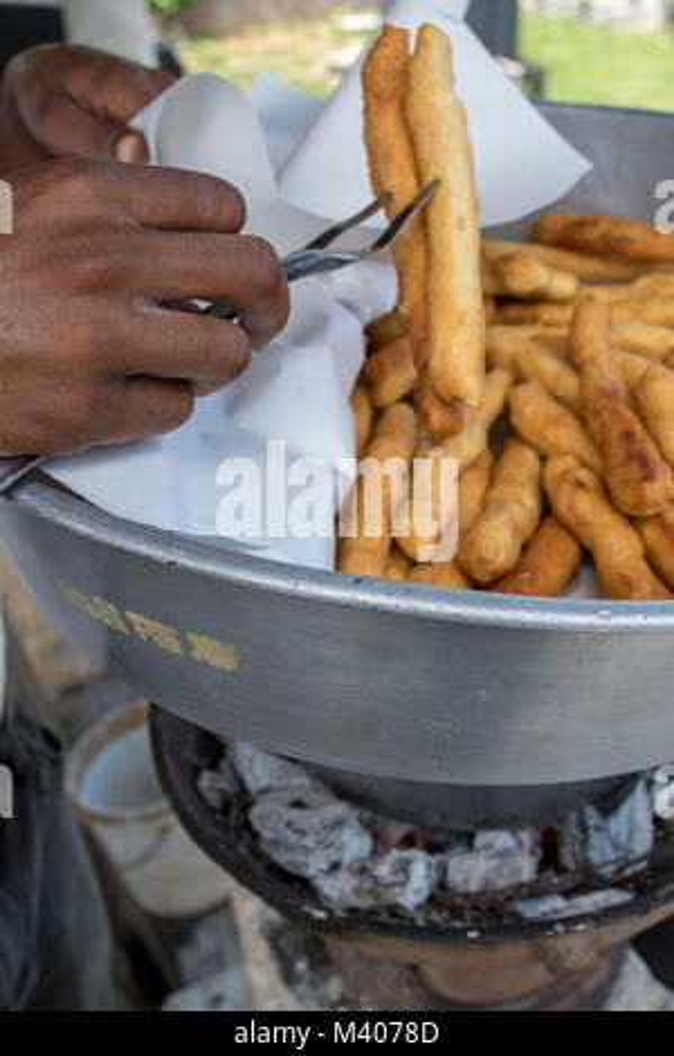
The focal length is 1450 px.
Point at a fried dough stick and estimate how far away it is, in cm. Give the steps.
Location: (450, 221)
Endpoints: (427, 23), (468, 405)
Span in the image = √((468 − 427)² + (405 − 23)²) = 384 px
Real span ≈ 18.1 cm
Depth = focal length × real span / span in the image = 1450 × 18.1 / 384 = 68.3 cm
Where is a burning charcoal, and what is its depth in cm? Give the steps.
Location: (308, 832)
Endpoints: (250, 812), (371, 852)
Span in the image = √((371 − 250)² + (852 − 812)²) = 127 px
Real span ≈ 7.4 cm
Depth = focal length × real span / span in the image = 1450 × 7.4 / 127 = 84.5 cm
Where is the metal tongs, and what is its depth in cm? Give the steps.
Location: (342, 257)
Endpoints: (210, 315), (439, 185)
Span in the image = √((439 − 210)² + (315 − 185)²) = 263 px
Real span ≈ 12.6 cm
Depth = focal length × real span / span in the image = 1450 × 12.6 / 263 = 69.5 cm
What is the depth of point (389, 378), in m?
0.759
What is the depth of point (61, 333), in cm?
57.2
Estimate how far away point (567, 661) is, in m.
0.586
